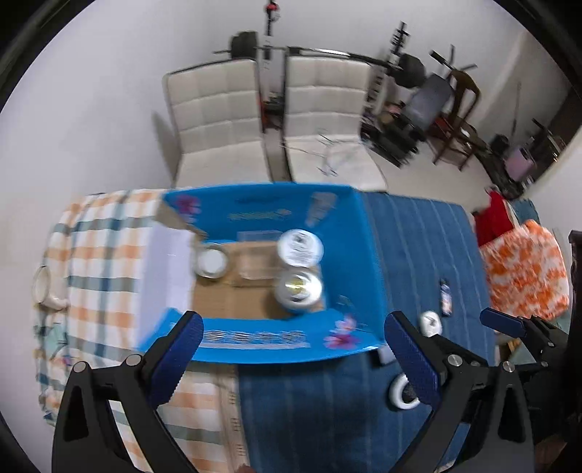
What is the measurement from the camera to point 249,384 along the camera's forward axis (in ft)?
1.026

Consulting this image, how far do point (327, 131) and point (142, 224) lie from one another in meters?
0.940

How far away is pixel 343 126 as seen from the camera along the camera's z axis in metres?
0.989

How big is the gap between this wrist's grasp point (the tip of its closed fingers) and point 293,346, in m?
0.172

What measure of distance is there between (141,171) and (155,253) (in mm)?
781

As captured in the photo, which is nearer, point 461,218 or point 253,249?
point 253,249

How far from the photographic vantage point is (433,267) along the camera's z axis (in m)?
0.424

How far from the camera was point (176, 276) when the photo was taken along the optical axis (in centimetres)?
35.1

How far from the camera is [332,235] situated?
383 millimetres

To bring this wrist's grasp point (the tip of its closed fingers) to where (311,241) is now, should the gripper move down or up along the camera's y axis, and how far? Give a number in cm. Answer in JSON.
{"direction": "up", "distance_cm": 4.4}

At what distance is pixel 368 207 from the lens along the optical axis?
470mm

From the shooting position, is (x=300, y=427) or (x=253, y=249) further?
(x=253, y=249)

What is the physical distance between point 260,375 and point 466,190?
224.6 cm

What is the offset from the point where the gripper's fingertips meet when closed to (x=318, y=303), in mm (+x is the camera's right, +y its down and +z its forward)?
(44, 62, 240)

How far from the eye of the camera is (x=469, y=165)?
179.2 centimetres

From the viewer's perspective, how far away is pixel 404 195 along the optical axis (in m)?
1.467

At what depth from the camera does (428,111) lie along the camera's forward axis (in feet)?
4.217

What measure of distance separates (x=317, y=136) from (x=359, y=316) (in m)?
0.957

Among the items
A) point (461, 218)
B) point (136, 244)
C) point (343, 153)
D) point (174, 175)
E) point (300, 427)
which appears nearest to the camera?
point (300, 427)

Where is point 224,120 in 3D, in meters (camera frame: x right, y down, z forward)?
(-0.308, -0.569, 0.859)

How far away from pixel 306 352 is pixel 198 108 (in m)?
0.997

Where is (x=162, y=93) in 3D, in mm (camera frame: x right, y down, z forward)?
(-681, -798, 805)

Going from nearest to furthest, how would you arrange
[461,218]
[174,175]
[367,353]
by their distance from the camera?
[367,353], [461,218], [174,175]

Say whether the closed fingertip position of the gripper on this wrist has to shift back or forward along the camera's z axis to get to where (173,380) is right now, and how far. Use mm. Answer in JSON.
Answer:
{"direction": "back", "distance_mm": 57}

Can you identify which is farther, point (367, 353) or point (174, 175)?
point (174, 175)

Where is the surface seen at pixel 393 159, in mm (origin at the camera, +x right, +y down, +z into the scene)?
(817, -713, 1589)

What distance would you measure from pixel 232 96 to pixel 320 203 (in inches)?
29.88
